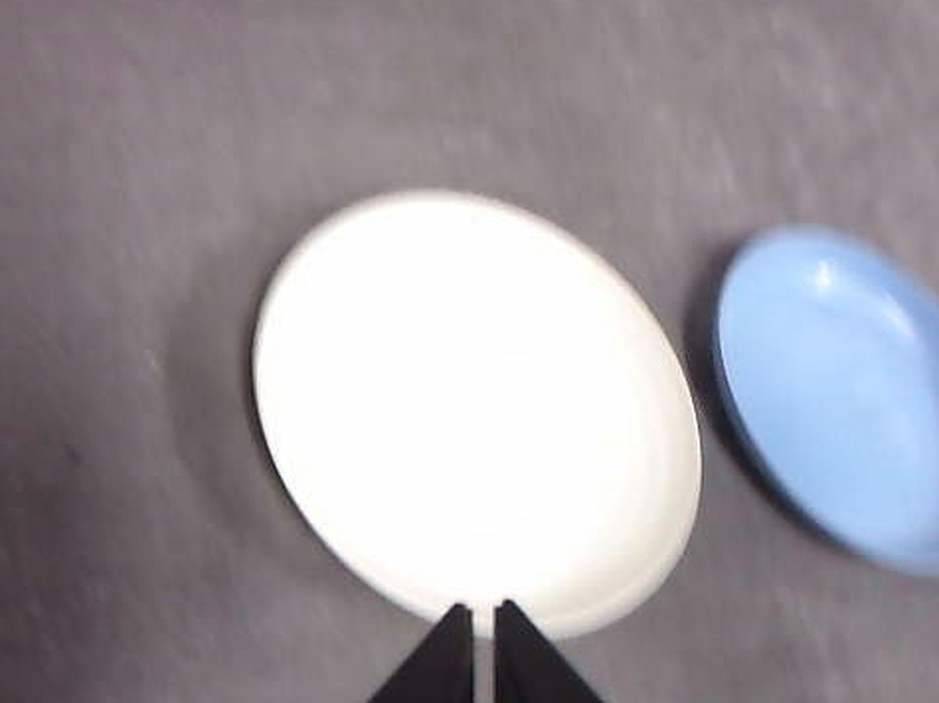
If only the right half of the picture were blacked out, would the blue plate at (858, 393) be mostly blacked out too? yes
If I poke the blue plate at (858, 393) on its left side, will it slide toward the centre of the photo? no
